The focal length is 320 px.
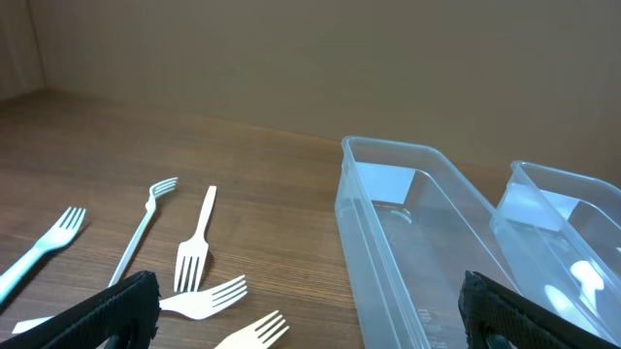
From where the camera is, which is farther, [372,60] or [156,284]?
[372,60]

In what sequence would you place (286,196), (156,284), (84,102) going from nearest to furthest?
(156,284)
(286,196)
(84,102)

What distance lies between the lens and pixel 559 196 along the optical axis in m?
0.431

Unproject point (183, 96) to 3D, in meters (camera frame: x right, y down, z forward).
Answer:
(-0.245, -0.152, 0.606)

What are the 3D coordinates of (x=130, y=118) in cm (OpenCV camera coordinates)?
(-32.1, -10.1, 55.6)

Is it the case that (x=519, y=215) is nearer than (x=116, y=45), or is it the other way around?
(x=519, y=215)

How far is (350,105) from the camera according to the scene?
0.590 m

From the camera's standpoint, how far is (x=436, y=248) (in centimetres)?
38.4

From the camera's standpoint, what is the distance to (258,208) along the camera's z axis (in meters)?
0.399

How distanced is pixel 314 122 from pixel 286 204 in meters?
0.244

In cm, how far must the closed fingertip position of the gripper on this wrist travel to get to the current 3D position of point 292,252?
25.3

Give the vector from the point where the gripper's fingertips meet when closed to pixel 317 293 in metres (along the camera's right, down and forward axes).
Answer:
(0.007, 0.079, 0.206)

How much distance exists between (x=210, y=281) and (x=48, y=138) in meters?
0.369

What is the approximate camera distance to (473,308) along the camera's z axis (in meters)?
0.087

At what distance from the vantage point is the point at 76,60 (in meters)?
0.587

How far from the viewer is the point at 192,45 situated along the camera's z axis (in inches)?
21.99

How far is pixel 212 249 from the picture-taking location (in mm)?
327

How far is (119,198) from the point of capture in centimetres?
37.1

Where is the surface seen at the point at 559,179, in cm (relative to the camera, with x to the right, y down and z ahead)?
(33.7, 0.6, 42.2)

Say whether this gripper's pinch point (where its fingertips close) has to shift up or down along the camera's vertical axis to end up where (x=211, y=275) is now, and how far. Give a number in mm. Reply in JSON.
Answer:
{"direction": "down", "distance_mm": 62}

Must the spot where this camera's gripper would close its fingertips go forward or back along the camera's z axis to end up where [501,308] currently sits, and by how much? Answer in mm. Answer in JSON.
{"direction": "back", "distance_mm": 20}

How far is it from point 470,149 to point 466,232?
327mm

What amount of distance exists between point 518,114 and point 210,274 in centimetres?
58.8

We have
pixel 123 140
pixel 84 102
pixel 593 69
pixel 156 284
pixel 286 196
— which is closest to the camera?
pixel 156 284

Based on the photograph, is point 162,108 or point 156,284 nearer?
point 156,284

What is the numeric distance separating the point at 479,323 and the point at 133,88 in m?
0.684

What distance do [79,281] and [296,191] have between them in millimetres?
262
